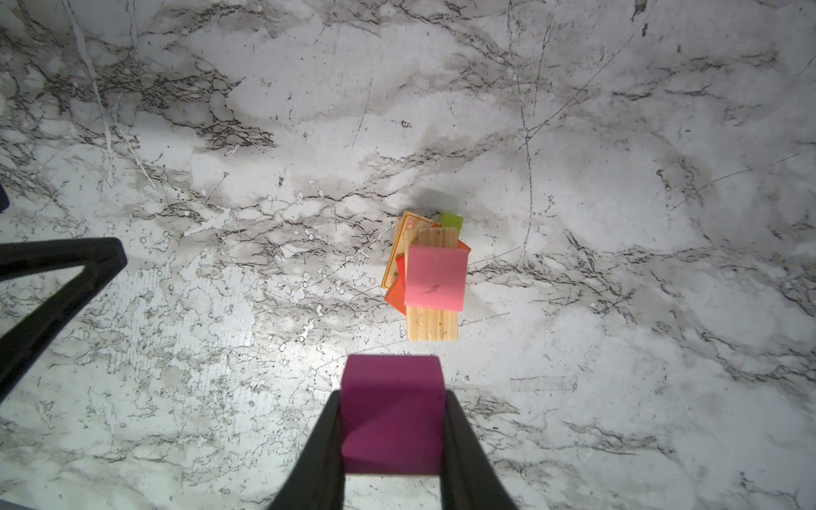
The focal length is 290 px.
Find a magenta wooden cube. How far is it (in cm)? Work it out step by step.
Position in the image: (392, 388)
Endpoints: (340, 414), (443, 415)
Apparent span = √((443 - 340)² + (415 - 414)²) = 103 px
True span ≈ 3.0 cm
Distance from the camera = focal length × true span / apparent span = 290 × 3.0 / 103 = 8.4 cm
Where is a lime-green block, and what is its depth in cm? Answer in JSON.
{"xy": [449, 216], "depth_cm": 21.4}
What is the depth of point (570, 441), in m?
0.257
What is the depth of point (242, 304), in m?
0.258
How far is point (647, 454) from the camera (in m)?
0.255
